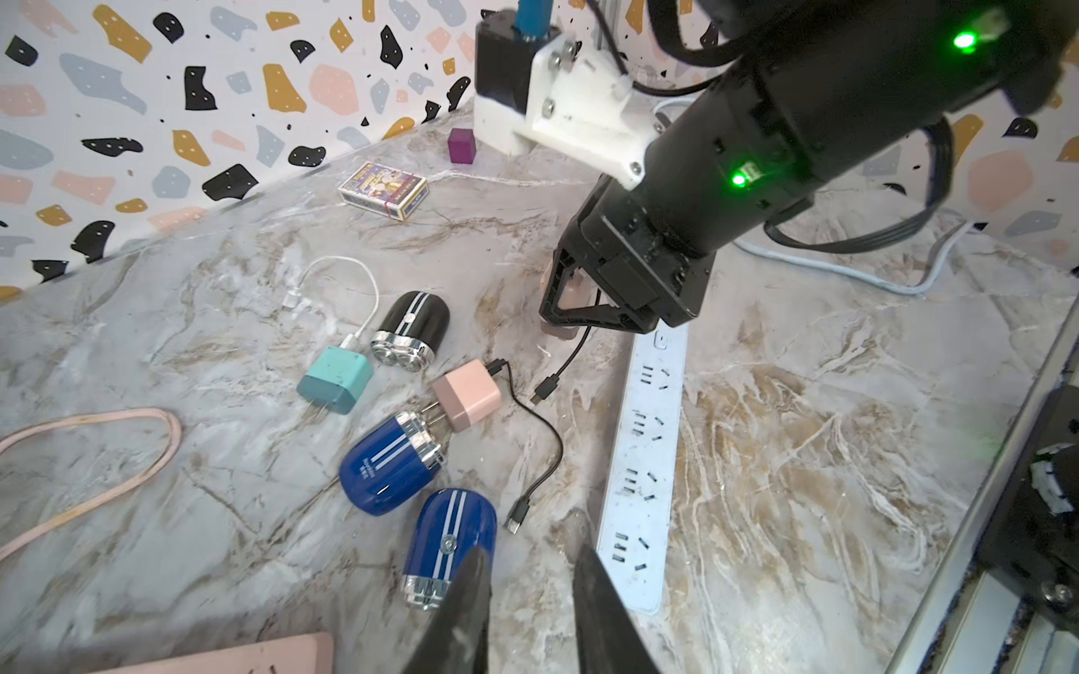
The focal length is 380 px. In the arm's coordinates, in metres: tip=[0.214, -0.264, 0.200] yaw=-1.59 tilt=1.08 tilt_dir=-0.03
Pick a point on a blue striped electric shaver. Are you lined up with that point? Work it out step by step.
Blue striped electric shaver: at (450, 537)
Spot straight below the gripper: (525, 606)
Offset right in the picture ≈ -0.050 m
Offset up in the picture ≈ 0.033 m
Picture right, in the arm's axes = (cos(yaw), sin(yaw)) = (cos(-1.59), sin(-1.59)) = (-0.019, -1.000)
Picture up, in the arm's axes = (-sin(yaw), cos(yaw)) = (1.000, -0.019)
Move = offset right × picture right + offset up × picture up = -0.050 × (-0.019, -1.000) + 0.033 × (1.000, -0.019) = (0.034, 0.049) m
New position = tip + move = (0.214, -0.264) + (0.034, 0.049) = (0.248, -0.215) m
Distance to move = √(0.034² + 0.049²) = 0.060 m
Lined up (within 0.02 m)? 0.060 ≥ 0.02, so no
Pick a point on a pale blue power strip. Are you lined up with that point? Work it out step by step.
Pale blue power strip: at (642, 455)
Spot straight below the gripper: (525, 606)
Offset right in the picture ≈ 0.084 m
Offset up in the picture ≈ 0.087 m
Picture right, in the arm's axes = (cos(yaw), sin(yaw)) = (cos(-1.59), sin(-1.59)) = (-0.019, -1.000)
Picture up, in the arm's axes = (-sin(yaw), cos(yaw)) = (1.000, -0.019)
Move = offset right × picture right + offset up × picture up = 0.084 × (-0.019, -1.000) + 0.087 × (1.000, -0.019) = (0.085, -0.086) m
New position = tip + move = (0.214, -0.264) + (0.085, -0.086) = (0.299, -0.350) m
Distance to move = √(0.085² + (-0.086)²) = 0.121 m
Lined up (within 0.02 m)? 0.121 ≥ 0.02, so no
